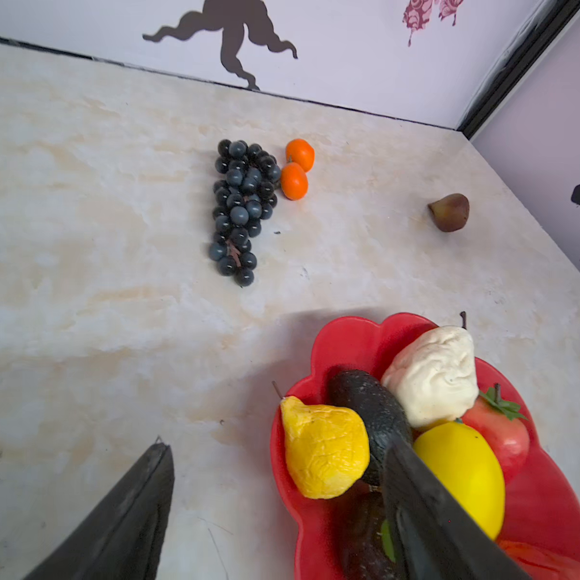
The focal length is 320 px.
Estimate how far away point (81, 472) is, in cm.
20.9
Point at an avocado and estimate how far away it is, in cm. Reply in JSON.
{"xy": [367, 402], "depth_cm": 24.4}
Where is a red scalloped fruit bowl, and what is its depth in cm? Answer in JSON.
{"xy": [548, 501], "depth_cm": 26.6}
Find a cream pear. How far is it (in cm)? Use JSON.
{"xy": [432, 370], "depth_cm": 25.9}
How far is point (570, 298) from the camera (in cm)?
51.9
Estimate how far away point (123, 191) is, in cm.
34.1
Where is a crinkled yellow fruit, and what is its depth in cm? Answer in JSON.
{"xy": [324, 453], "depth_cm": 19.4}
